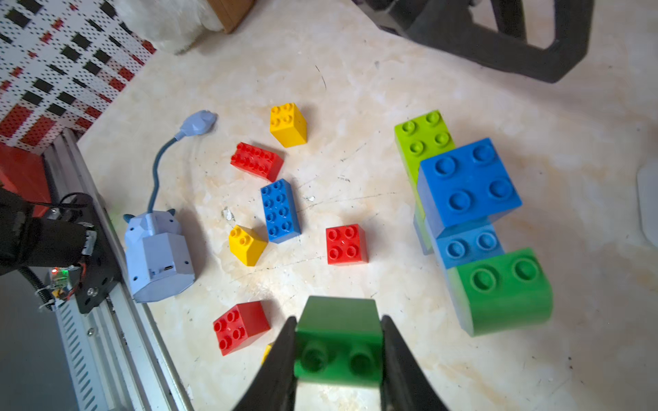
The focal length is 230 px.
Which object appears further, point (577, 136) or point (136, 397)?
point (136, 397)

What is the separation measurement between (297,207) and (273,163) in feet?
0.20

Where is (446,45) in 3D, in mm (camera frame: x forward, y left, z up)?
(83, -41, 53)

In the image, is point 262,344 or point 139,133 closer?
point 262,344

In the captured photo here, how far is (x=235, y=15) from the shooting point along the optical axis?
0.39 meters

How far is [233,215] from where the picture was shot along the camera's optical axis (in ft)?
1.00

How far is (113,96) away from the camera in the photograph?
52.2cm

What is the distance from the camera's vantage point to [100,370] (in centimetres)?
29.6

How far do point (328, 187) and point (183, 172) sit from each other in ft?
0.80

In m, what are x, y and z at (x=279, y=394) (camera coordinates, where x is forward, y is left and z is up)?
(0.065, 0.015, -0.050)

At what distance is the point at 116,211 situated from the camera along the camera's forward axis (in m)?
0.38

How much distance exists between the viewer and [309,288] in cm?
24.8

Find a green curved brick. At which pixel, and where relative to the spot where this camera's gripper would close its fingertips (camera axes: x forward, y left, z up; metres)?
(338,341), offset (-0.013, -0.002, 0.004)

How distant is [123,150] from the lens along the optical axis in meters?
0.42

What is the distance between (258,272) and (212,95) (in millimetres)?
293

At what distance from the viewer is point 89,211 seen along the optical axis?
38.1 cm

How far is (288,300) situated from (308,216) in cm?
8.9

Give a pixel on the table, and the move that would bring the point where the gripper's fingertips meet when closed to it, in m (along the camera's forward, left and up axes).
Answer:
(463, 373), offset (0.094, -0.108, -0.082)

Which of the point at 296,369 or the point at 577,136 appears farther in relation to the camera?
the point at 577,136
